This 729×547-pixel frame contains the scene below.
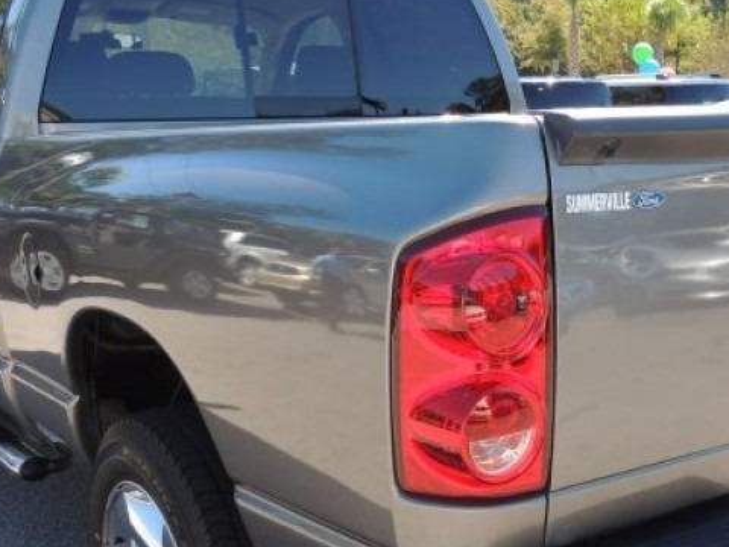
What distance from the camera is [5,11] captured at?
141 inches

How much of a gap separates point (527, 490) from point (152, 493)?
1.01 meters

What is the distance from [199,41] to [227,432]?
1.76 m

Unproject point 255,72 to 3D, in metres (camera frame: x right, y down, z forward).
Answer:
(-0.35, -0.66, 3.60)

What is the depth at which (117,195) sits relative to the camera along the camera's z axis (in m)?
2.50

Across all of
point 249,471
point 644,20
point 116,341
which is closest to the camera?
point 249,471

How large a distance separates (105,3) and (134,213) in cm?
128

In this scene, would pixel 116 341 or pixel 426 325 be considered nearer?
pixel 426 325

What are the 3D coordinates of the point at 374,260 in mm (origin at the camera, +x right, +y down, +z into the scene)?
(18, -20, 1735)

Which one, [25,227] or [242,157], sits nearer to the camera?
[242,157]

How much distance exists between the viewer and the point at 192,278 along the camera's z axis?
2.20 metres

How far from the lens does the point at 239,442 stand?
6.98 ft

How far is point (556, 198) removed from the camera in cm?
168

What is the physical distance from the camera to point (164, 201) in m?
2.31

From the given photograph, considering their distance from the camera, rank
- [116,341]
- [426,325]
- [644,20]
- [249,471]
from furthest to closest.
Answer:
[644,20] → [116,341] → [249,471] → [426,325]

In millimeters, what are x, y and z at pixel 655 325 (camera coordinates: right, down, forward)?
(505, 90, 1788)

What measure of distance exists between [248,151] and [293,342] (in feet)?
1.43

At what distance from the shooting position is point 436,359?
1685 mm

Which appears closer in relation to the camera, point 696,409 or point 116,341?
point 696,409

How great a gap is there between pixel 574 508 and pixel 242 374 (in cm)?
71

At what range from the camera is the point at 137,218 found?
2395 mm

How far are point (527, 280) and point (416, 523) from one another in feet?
1.45

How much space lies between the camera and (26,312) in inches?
121
